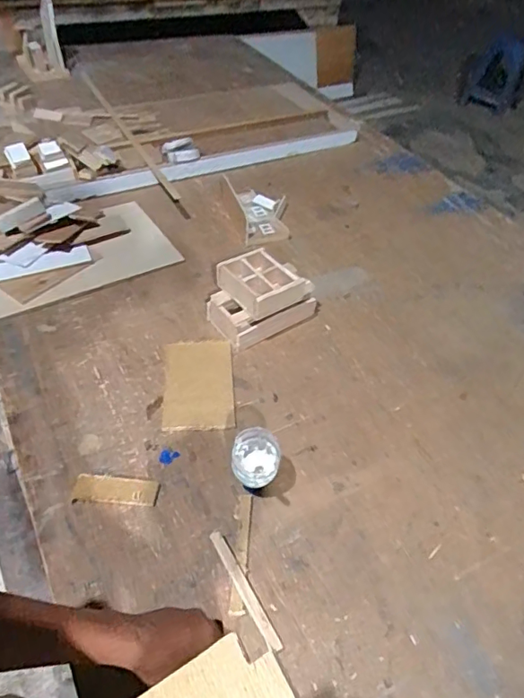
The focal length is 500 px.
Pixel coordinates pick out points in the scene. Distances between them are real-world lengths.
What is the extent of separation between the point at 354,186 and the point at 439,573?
36.40 inches

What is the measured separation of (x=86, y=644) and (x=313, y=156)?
123.2 centimetres

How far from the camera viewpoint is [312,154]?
135.4 cm

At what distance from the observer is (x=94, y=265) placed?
3.289ft

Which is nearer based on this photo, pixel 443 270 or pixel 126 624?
pixel 126 624

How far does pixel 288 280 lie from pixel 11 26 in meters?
2.315

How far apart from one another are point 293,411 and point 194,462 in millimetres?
181

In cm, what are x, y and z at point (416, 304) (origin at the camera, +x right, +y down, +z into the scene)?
(30.3, -8.7, 97.8)

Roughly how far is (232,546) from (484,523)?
0.356m

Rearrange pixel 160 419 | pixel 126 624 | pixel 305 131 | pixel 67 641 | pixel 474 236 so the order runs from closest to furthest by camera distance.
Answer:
pixel 67 641 < pixel 126 624 < pixel 160 419 < pixel 474 236 < pixel 305 131

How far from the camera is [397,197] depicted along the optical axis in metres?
1.213

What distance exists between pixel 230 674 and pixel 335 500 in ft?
1.479

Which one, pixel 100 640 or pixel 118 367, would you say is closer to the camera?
pixel 100 640

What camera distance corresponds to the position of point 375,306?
0.975 m

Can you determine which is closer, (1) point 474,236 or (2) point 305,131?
(1) point 474,236

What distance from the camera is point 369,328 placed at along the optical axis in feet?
3.080

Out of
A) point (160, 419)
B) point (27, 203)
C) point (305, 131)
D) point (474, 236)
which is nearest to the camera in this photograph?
point (160, 419)

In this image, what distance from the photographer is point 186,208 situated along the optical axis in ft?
3.783

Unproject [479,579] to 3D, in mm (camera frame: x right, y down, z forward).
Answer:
(283, 300, 650)

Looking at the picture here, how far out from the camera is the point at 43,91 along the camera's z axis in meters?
1.455

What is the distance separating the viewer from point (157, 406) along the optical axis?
80.0cm

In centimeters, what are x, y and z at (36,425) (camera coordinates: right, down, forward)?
(-34.5, 11.7, 76.3)

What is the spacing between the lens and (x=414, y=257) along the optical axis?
104.6cm
